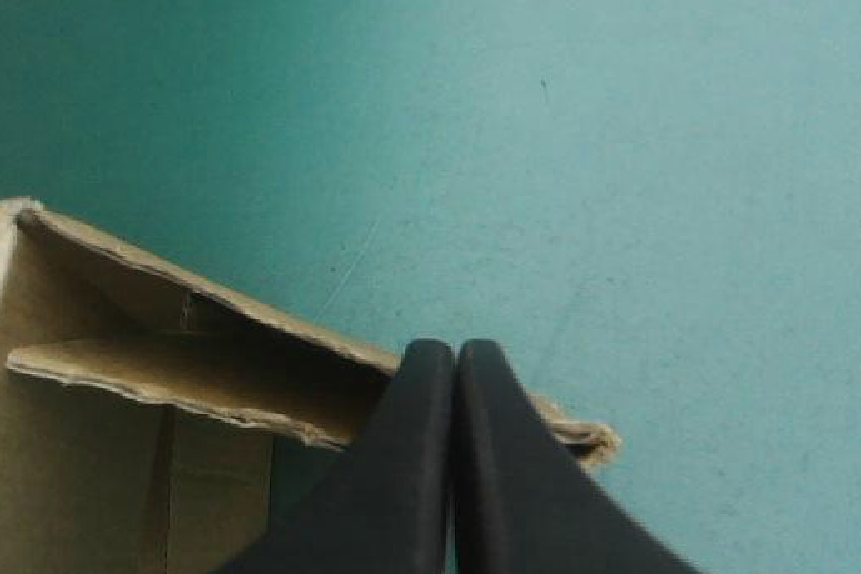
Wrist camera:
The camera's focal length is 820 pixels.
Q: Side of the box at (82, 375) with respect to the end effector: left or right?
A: Left, that's it.
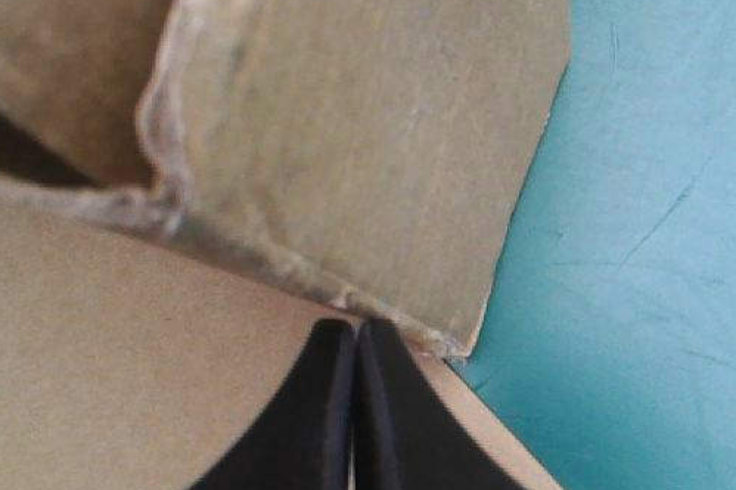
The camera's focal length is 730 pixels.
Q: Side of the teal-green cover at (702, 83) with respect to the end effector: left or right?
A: Right, that's it.
